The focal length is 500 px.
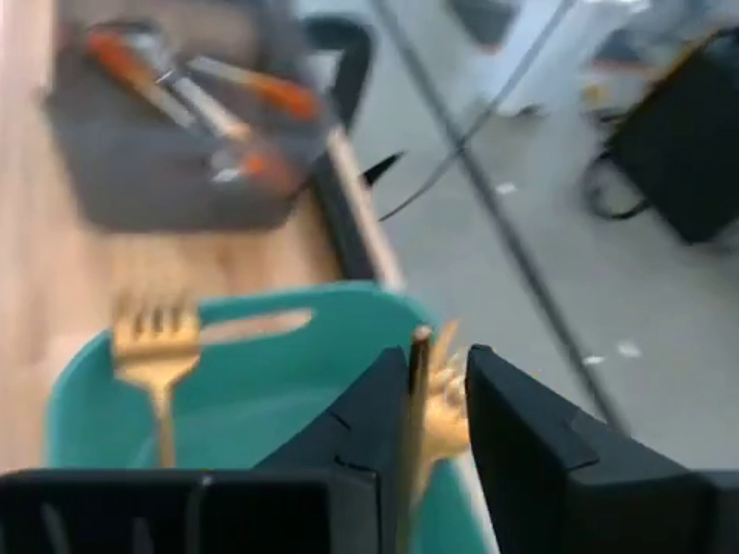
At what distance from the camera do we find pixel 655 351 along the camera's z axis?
5.276 feet

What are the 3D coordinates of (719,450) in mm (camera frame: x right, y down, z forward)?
(1068, 528, 1451)

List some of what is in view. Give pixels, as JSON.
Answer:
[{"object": "gold fork", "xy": [413, 403]}]

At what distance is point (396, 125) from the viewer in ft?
6.162

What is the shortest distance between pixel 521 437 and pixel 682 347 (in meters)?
1.929

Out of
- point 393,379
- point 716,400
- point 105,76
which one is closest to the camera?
point 393,379

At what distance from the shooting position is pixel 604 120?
244.5 centimetres

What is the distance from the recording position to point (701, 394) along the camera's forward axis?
156.4cm

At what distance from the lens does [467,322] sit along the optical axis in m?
1.431

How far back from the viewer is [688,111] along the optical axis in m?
1.814

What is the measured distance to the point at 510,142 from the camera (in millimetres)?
2071

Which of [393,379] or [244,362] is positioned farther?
[244,362]

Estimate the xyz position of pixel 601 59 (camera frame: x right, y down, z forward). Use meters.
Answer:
(1.357, -1.274, 2.838)

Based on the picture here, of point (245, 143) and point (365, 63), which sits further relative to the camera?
point (365, 63)

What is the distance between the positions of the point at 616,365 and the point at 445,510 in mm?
1509

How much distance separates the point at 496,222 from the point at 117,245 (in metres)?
1.573

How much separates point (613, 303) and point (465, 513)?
5.494 feet

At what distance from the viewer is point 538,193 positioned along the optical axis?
1916 millimetres
